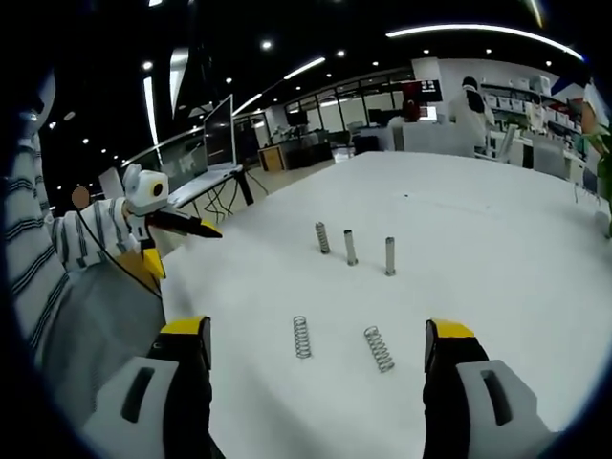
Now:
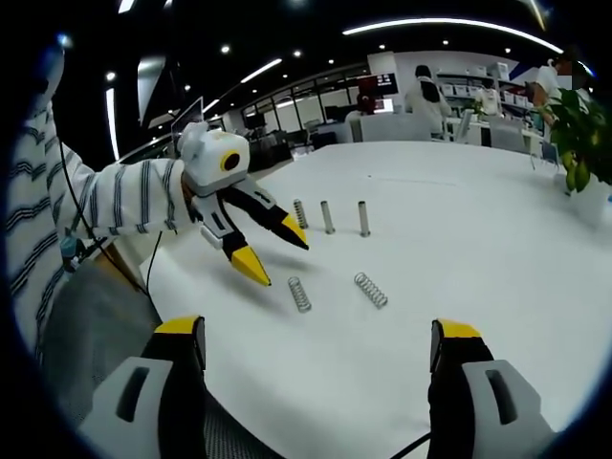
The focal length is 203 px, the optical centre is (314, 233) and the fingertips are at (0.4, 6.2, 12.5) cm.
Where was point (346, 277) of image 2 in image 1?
[358, 326]
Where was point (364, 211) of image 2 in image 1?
[392, 249]
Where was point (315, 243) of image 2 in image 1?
[333, 276]
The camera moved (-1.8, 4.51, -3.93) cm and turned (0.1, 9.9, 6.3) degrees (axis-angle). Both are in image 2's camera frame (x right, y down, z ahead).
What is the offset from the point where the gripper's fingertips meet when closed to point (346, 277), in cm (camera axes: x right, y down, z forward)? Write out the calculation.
In image 1: (358, 326)
Lens distortion: too large to triangulate
Estimated depth ≈ 25.8 cm
Right of the camera ≈ 4.2 cm
Down from the camera ≈ 5.7 cm
From the fingertips = (right, down, depth) - fingertips = (4.2, 5.7, 25.8) - (0.4, 6.2, 12.5) = (3.8, -0.5, 13.3) cm
Between the fingers? no
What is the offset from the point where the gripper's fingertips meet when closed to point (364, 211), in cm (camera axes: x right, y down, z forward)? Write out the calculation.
In image 1: (392, 249)
Lens distortion: small
Corrected for the turn = (392, 249) rotated by (-0.1, -9.9, -6.3) degrees = (355, 242)
Disparity in y = 242 - 211 = 31 px
Pixels from centre = 242 - 233 = 9 px
Depth = (focal length * move down - pixels from centre * move ahead) / disparity = (203 * 4.51 - 9 * (-3.93)) / 31 = (915.53 - (-35.37)) / 31 = 950.9 / 31 = 30.7 cm
Right of the camera ≈ 7.8 cm
Down from the camera ≈ -3.4 cm
From the fingertips = (right, down, depth) - fingertips = (7.8, -3.4, 30.7) - (0.4, 6.2, 12.5) = (7.4, -9.6, 18.2) cm
Between the fingers? no
